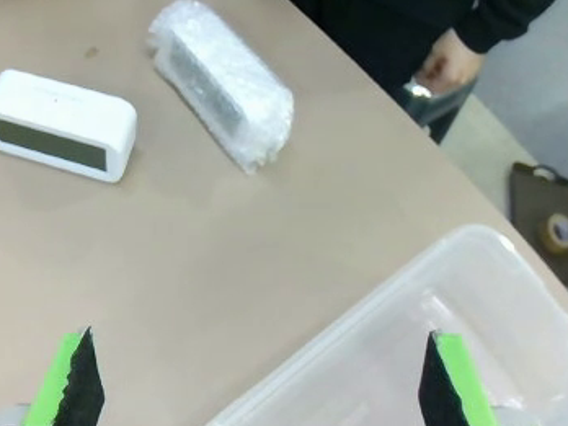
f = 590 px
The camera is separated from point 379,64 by 83.4 cm.
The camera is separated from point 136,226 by 52.1 cm.
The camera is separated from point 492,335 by 53.8 cm.
